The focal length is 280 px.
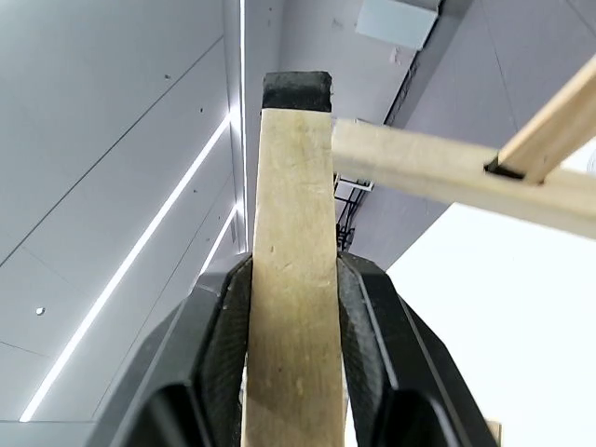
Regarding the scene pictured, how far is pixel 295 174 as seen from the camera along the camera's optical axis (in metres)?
0.105

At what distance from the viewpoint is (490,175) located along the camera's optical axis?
15.3 centimetres

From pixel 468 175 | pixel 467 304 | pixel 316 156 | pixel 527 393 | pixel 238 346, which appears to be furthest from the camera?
pixel 467 304

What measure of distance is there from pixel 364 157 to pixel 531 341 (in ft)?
0.785

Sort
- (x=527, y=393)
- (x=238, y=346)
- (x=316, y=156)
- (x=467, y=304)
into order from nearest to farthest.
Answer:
(x=238, y=346), (x=316, y=156), (x=527, y=393), (x=467, y=304)

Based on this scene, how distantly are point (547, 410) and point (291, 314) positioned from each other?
0.263 meters

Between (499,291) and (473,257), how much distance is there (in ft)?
0.254

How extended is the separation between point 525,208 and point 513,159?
0.028 meters

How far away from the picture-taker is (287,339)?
85 mm

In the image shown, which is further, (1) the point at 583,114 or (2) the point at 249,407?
(1) the point at 583,114

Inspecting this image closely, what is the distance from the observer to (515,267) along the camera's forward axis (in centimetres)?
30.4

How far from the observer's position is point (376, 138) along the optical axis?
172 mm

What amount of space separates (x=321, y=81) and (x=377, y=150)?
2.31 inches

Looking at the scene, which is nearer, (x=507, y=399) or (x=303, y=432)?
(x=303, y=432)

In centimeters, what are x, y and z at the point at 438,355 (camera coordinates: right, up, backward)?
(3.0, -2.4, -5.9)

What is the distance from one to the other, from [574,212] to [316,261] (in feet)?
0.476

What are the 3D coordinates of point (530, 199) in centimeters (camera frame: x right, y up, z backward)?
(12.1, 2.1, -14.7)

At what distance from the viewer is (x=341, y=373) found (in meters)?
0.083

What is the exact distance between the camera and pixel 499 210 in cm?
15.6

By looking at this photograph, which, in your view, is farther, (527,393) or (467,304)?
(467,304)

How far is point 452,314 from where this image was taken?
38.8 centimetres

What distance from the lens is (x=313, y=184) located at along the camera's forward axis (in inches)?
4.06

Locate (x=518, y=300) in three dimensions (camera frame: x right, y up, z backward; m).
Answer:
(0.224, -0.061, -0.286)
